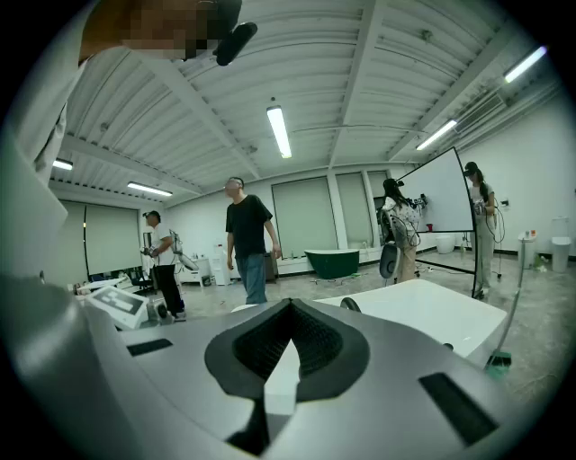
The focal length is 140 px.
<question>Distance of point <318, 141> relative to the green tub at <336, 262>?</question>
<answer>About 4.828 meters.</answer>
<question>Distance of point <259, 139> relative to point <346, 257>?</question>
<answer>About 5.413 meters.</answer>
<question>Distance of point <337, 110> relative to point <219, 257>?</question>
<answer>About 7.490 meters.</answer>
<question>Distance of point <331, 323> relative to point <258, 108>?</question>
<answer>About 4.712 meters.</answer>
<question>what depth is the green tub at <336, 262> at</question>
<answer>Its depth is about 4.865 meters.</answer>
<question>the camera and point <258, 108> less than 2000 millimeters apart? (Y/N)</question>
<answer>N</answer>
